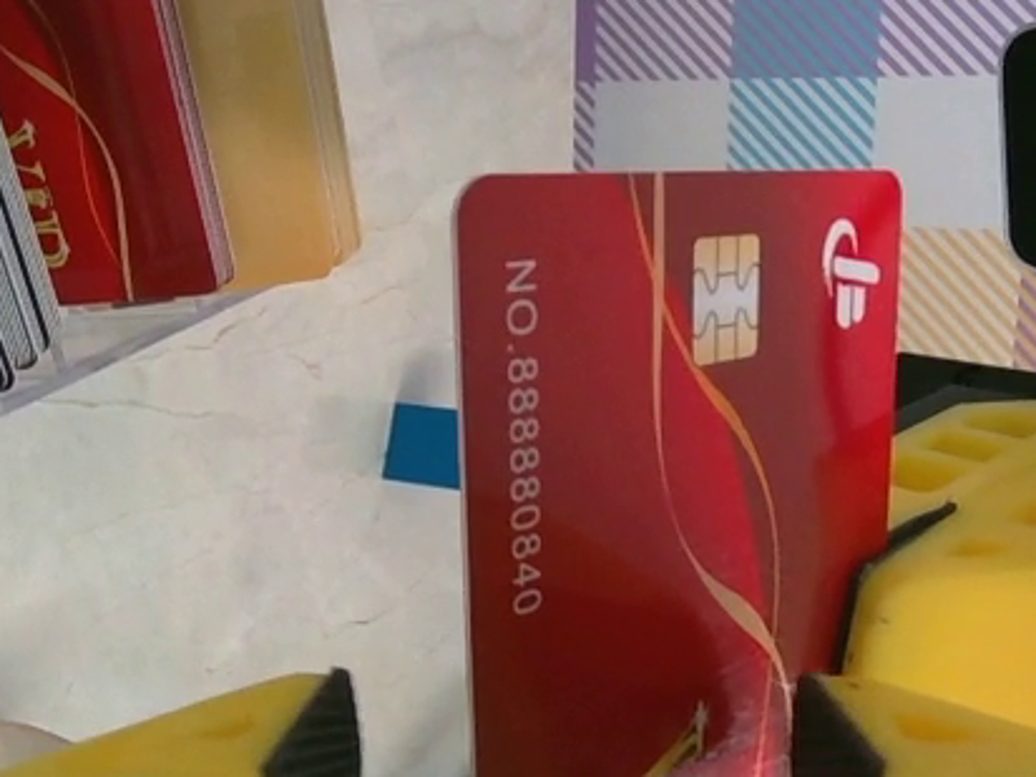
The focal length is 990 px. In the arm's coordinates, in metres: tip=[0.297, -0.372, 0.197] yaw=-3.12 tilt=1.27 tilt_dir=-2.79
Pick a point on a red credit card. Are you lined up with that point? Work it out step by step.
Red credit card: at (685, 501)
Where the gripper would land, going straight down: (575, 726)
Gap right in the picture ≈ 0.000 m
Gap up in the picture ≈ 0.023 m
Picture right, in the arm's axes = (cos(yaw), sin(yaw)) = (cos(-3.12), sin(-3.12)) = (-1.000, -0.022)
Picture up, in the arm's axes = (-sin(yaw), cos(yaw)) = (0.022, -1.000)
Move = gap right · picture right + gap up · picture up = 0.000 · (-1.000, -0.022) + 0.023 · (0.022, -1.000) = (0.001, -0.023) m
New position = tip + move = (0.297, -0.372) + (0.001, -0.023) = (0.298, -0.395) m
Length of the move = √(0.001² + (-0.023)²) = 0.023 m
Lined up (within 0.02 m)? 0.023 ≥ 0.02, so no
